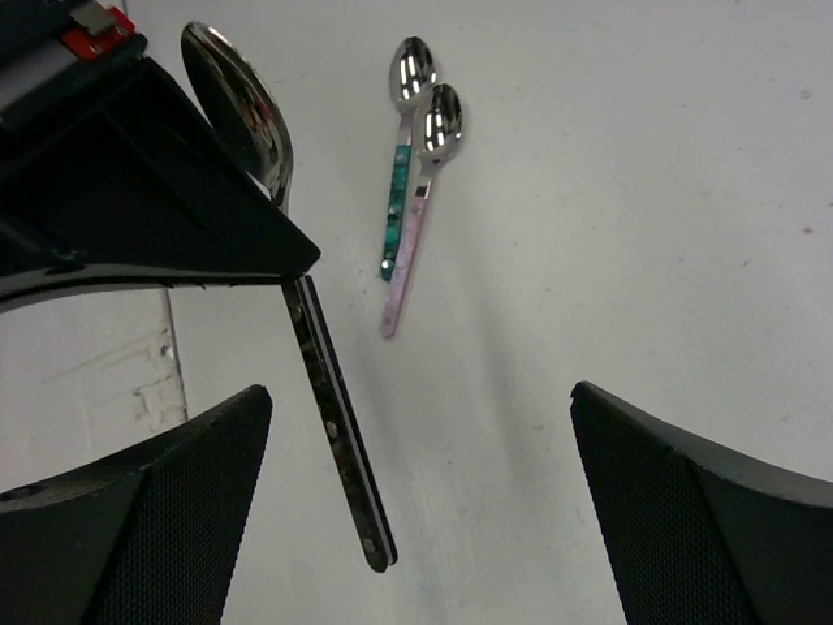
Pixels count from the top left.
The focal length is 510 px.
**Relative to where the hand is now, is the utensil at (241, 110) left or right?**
left

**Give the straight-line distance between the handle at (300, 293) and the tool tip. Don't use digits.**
three inches

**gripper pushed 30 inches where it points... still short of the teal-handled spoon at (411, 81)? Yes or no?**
no

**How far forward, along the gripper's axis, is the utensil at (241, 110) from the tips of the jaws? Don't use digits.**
four inches

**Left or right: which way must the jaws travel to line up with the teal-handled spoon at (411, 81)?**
left

